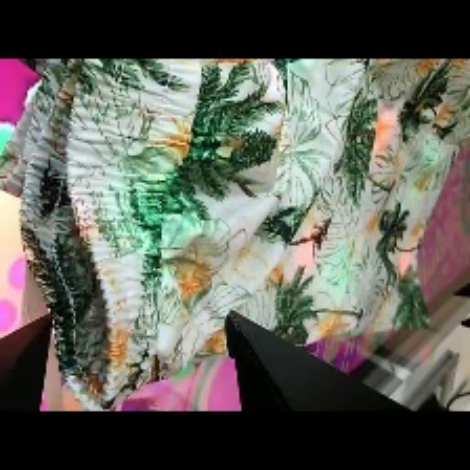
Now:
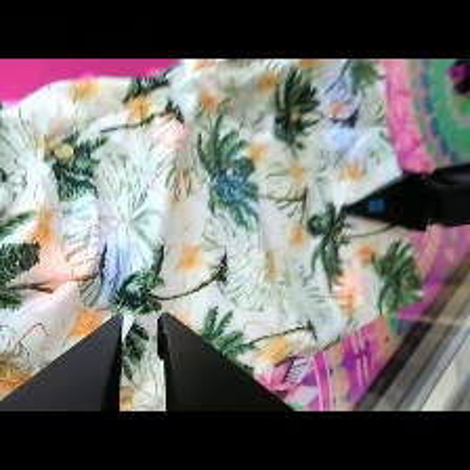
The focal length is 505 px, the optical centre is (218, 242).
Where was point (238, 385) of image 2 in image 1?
on the gripper
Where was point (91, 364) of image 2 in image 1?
on the gripper
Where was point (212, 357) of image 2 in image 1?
on the gripper
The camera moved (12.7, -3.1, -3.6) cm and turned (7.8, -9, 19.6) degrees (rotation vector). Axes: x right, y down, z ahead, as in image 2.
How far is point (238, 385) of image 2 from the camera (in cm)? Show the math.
In image 1: it moves with the camera, so can't triangulate
Depth by eye ≈ 11.1 cm
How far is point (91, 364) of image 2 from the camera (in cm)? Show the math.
In image 1: it moves with the camera, so can't triangulate
Depth by eye ≈ 12.0 cm
